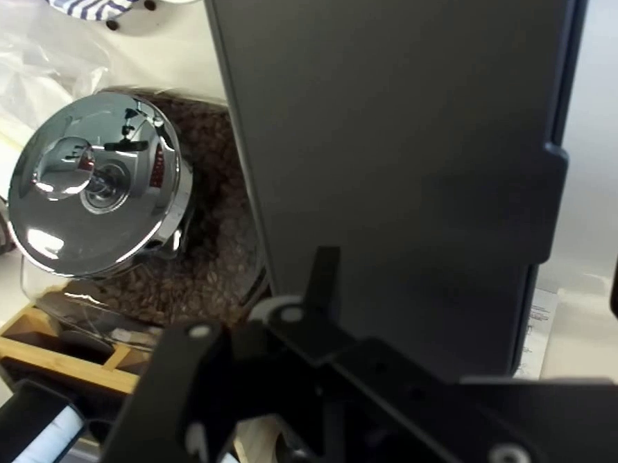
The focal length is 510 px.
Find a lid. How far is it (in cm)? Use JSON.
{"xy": [100, 184], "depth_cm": 33.0}
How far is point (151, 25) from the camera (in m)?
0.437
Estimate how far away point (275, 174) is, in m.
0.201
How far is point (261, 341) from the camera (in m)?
0.113
